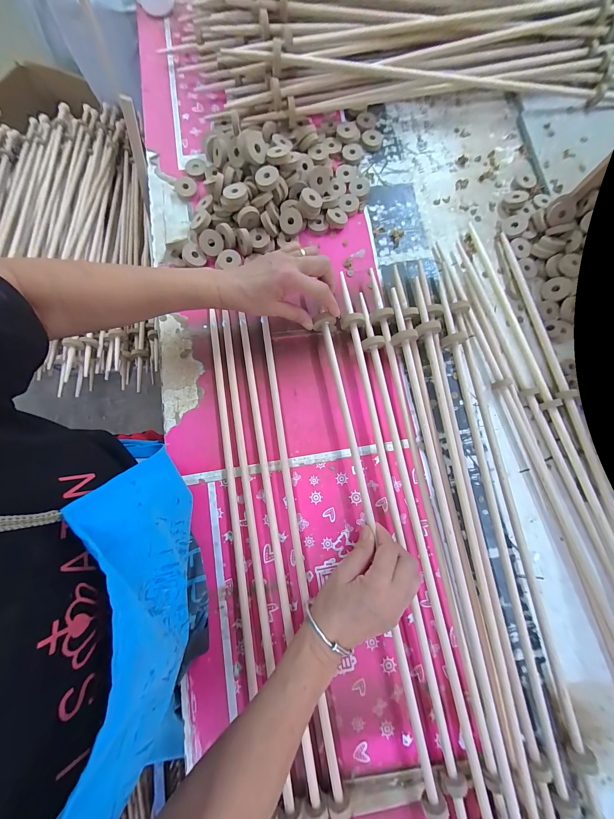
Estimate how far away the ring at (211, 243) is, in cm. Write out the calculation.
Edge pixels: (211, 228), (211, 257)
True size ≈ 4.5 cm
Size in the image = 257 - 228 = 29 px
Focal length ≈ 270 px
Depth = focal length × true size / size in the image = 270 × 4.5 / 29 = 41.9 cm
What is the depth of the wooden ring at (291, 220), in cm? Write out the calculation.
Edge pixels: (291, 206), (291, 237)
True size ≈ 4.7 cm
Size in the image = 237 - 206 = 31 px
Depth = focal length × true size / size in the image = 270 × 4.7 / 31 = 40.9 cm
